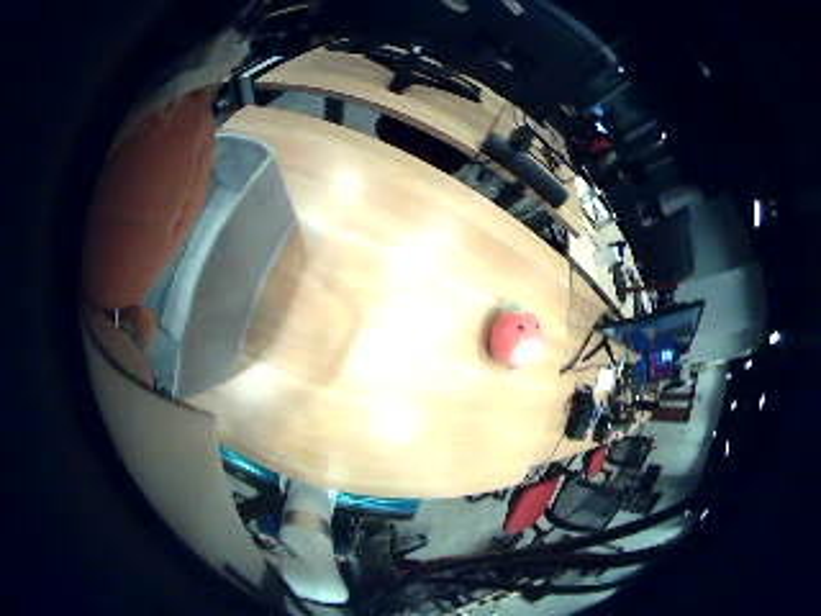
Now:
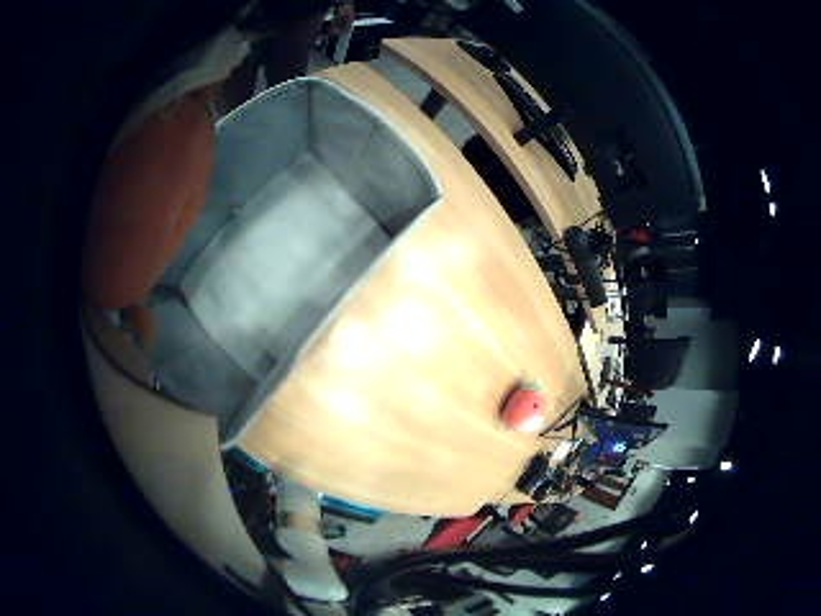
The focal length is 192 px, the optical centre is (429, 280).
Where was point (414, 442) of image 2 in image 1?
[390, 407]
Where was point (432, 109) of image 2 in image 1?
[336, 115]
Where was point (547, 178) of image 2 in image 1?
[443, 109]
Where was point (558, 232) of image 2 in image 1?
[474, 149]
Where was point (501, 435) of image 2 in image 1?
[508, 378]
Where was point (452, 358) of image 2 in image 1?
[394, 301]
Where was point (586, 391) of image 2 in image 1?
[605, 308]
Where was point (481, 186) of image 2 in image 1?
[375, 143]
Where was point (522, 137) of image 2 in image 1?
[398, 87]
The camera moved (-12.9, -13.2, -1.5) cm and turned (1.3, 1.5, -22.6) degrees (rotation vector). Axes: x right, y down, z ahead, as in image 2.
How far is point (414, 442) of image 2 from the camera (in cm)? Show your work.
Match in image 1: (390, 407)
Lens distortion: too large to triangulate
Depth ~ 30.6 cm
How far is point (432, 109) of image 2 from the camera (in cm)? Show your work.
Match in image 1: (336, 115)
Lens distortion: too large to triangulate
Depth ~ 68.2 cm
